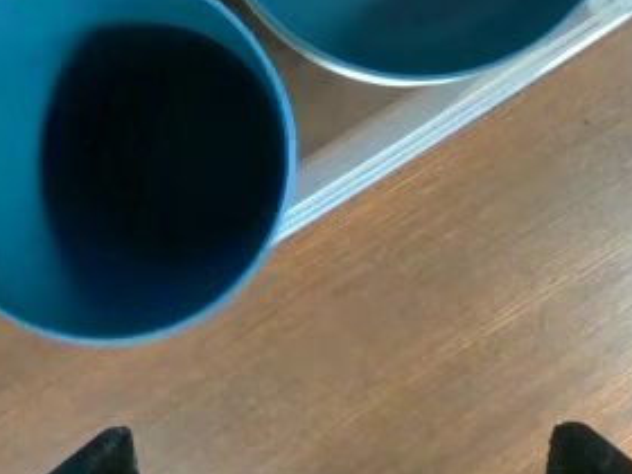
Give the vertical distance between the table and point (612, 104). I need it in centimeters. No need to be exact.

~0 centimetres

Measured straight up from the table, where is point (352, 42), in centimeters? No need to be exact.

~4 centimetres

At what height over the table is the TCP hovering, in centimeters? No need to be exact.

~29 centimetres

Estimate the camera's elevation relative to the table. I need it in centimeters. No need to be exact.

~38 centimetres

